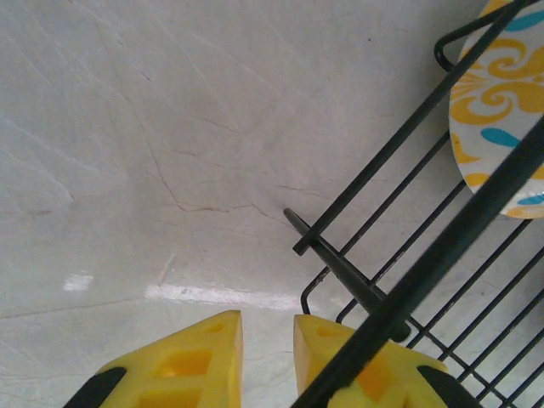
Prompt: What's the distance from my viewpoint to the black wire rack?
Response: The black wire rack sits about 52 millimeters away.

